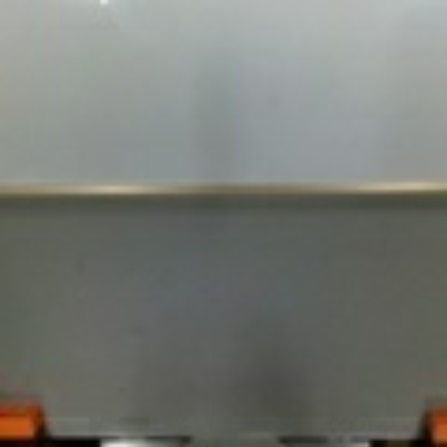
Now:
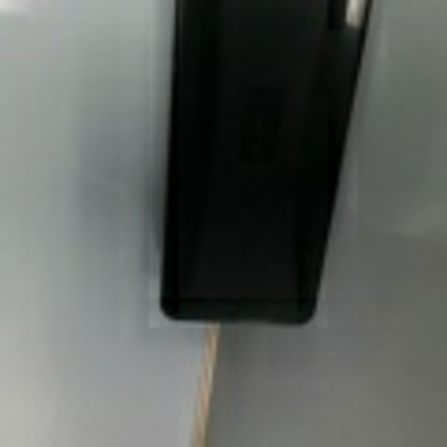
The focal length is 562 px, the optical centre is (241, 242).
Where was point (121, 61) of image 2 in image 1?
out of view
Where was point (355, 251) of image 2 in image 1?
out of view
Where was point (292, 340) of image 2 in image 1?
out of view
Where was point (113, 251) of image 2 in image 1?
out of view
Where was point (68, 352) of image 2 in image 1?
out of view
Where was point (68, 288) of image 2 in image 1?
out of view
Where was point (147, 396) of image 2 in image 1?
out of view
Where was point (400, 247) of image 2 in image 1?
out of view
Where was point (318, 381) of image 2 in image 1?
out of view
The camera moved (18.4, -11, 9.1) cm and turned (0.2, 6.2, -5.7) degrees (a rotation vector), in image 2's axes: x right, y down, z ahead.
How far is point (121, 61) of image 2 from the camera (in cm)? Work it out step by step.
Same point in image 1: out of view, so can't triangulate
Depth by eye ≈ 17.1 cm
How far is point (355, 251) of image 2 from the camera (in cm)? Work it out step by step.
Same point in image 1: out of view, so can't triangulate
Depth by eye ≈ 20.8 cm
